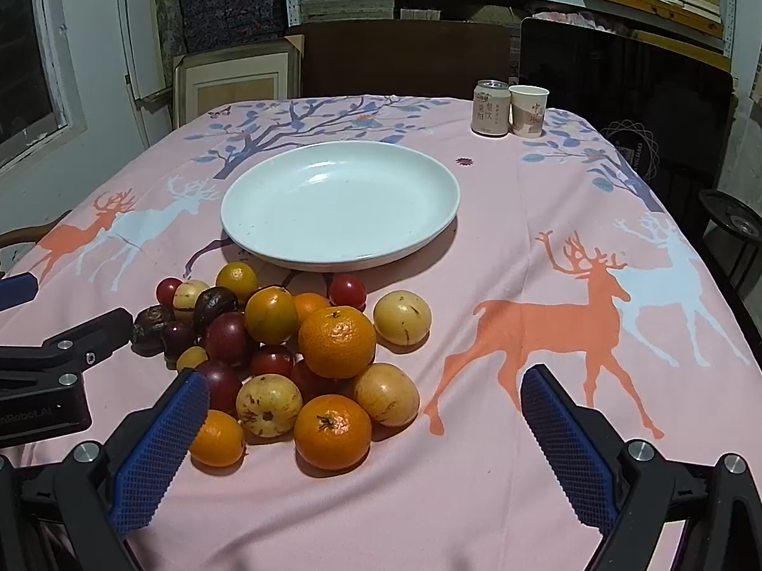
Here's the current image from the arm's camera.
Estimate the real-world distance between the pink deer-print tablecloth near 480,483 and the small orange near 217,438. In centimeters, please. Answer: 15.3 cm.
Quick one: is the large orange near 337,341 under 9.4 cm wide? (yes/no) Answer: Yes.
Given the can near 491,108 and the large orange near 337,341, return the one farther from the camera. Answer: The can.
I need the actual distance from the large orange near 337,341 to the can near 491,108, not the on-screen one. In centimeters, please. Answer: 53.0 cm.
Quick one: the small orange near 217,438 or the paper cup near 529,110, which is farther out from the camera? Answer: The paper cup.
please estimate depth for the pink deer-print tablecloth near 480,483
In centimeters, please. Answer: 19.1 cm.
